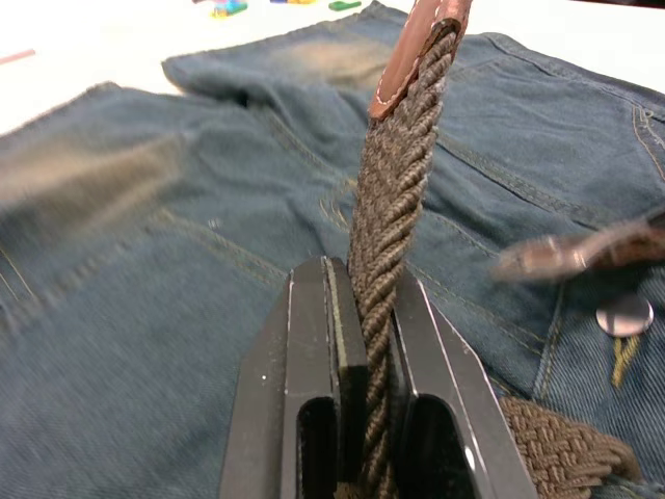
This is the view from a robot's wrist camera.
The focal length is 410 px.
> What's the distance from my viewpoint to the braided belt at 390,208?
The depth is 7.0 centimeters.
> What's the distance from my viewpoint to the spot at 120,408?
The depth is 16.1 centimeters.
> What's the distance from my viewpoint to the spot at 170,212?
The depth is 24.7 centimeters.
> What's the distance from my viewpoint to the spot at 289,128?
The depth is 29.4 centimeters.
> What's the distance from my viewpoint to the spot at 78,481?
The depth is 14.2 centimeters.
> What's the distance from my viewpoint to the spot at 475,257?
The depth is 19.8 centimeters.
